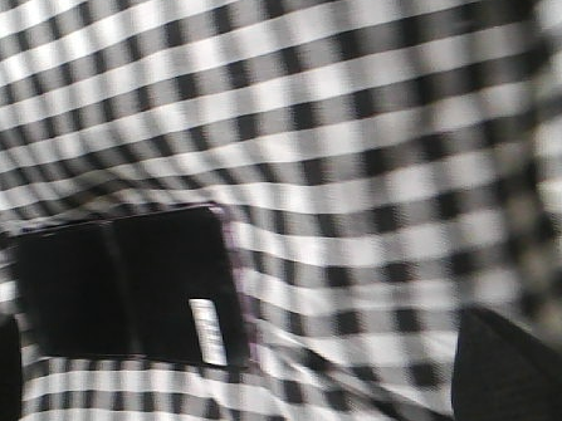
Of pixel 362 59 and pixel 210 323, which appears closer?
pixel 362 59

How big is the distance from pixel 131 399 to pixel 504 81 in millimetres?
229

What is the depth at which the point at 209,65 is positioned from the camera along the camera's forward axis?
225 millimetres

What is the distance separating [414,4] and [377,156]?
0.159ft

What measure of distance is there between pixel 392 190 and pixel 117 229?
0.482 ft

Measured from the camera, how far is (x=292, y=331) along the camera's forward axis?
0.242 meters

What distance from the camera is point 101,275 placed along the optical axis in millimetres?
310

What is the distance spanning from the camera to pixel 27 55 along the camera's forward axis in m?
0.275

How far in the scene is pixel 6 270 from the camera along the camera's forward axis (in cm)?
34.2

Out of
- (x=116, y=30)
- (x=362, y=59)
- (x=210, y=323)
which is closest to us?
(x=362, y=59)

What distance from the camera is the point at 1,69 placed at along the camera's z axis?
28.7 centimetres

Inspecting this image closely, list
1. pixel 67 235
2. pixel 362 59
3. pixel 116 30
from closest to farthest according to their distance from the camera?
pixel 362 59
pixel 116 30
pixel 67 235

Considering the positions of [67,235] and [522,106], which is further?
[67,235]

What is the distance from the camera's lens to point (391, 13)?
0.649ft

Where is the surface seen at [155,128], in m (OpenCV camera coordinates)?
(-0.050, -0.032, 0.242)

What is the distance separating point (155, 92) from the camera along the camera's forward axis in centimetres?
23.7

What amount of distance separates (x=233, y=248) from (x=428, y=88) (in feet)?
0.336

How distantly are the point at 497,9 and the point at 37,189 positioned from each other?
0.225 m

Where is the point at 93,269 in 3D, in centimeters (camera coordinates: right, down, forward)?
(-9.5, 3.0, 31.2)

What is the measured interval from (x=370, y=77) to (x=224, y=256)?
101 mm

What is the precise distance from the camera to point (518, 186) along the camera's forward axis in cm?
21.0

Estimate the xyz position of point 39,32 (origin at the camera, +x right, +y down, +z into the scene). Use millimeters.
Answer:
(-106, -79, 269)

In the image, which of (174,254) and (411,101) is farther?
(174,254)
